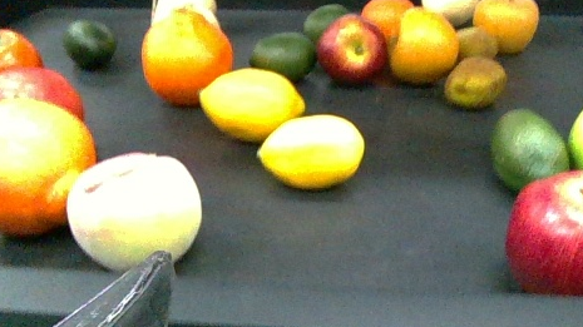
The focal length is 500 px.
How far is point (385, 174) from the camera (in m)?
0.424
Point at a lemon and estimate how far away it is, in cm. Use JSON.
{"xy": [312, 150], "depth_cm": 38.3}
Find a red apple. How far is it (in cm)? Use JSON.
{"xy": [581, 227], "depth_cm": 25.1}
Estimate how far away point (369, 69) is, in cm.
56.9
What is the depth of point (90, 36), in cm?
61.8
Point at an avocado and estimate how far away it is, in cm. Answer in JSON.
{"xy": [525, 147], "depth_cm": 38.0}
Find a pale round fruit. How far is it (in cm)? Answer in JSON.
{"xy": [133, 209], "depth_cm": 28.2}
